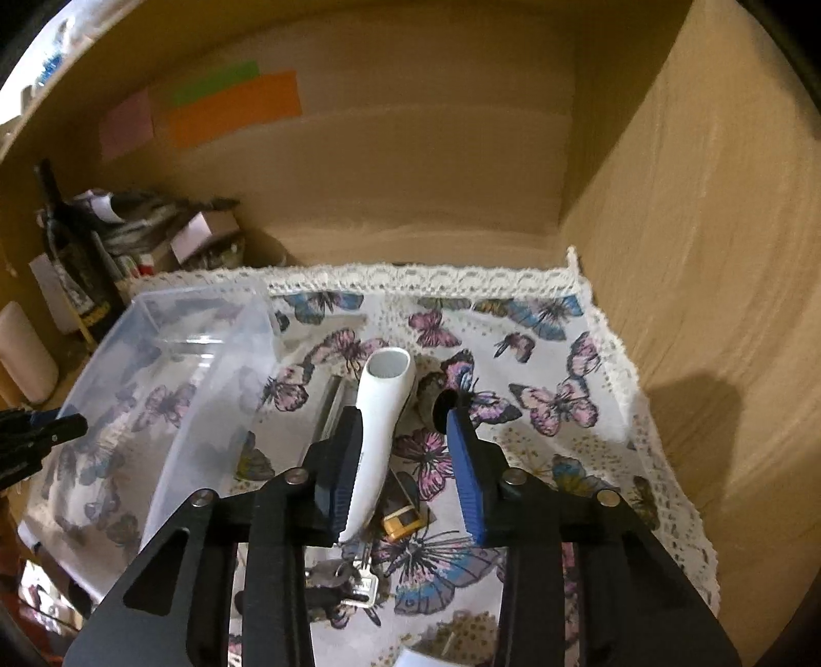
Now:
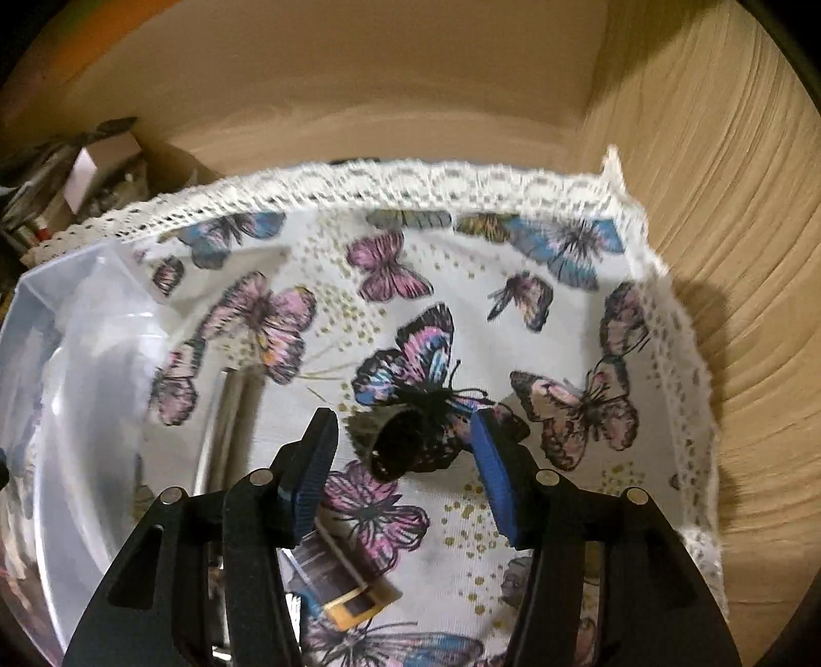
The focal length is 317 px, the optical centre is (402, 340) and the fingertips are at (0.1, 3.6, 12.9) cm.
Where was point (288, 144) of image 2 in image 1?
[359, 246]
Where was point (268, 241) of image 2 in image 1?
[351, 311]
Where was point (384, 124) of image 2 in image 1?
[425, 238]
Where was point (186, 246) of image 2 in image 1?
[290, 306]
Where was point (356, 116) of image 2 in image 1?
[407, 231]
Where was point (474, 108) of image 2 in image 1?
[483, 227]
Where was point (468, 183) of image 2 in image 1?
[482, 280]
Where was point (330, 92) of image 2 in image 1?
[388, 213]
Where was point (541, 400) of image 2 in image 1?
[528, 399]
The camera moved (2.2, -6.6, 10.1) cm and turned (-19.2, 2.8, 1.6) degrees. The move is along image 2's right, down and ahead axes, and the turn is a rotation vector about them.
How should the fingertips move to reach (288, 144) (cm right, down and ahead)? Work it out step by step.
In image 1: (359, 246)
Lens distortion: too large to triangulate
Depth by eye ≈ 23.8 cm
Right of the camera ≈ -10.5 cm
Down from the camera ≈ -18.1 cm
Offset = (right, down, depth) − fingertips = (-10.5, -18.1, 23.8) − (0.1, 3.6, 12.9) = (-10.6, -21.7, 10.9) cm
Between the fingers? no
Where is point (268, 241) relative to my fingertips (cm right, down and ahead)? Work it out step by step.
In image 1: (351, 311)
Lens distortion: too large to triangulate
Depth by eye ≈ 19.2 cm
Right of the camera ≈ -9.0 cm
Down from the camera ≈ -6.6 cm
Offset = (right, down, depth) − fingertips = (-9.0, -6.6, 19.2) − (0.1, 3.6, 12.9) = (-9.1, -10.2, 6.3) cm
Between the fingers? no
